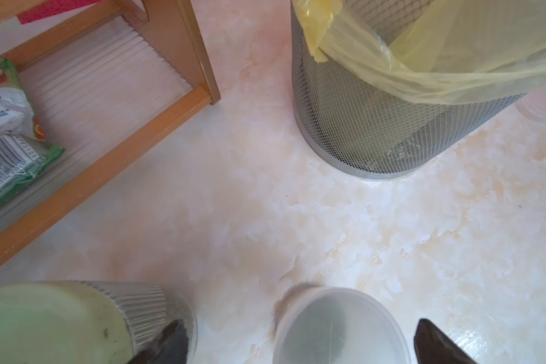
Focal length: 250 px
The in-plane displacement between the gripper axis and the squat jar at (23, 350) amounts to 11.1 cm left and 1.2 cm down.
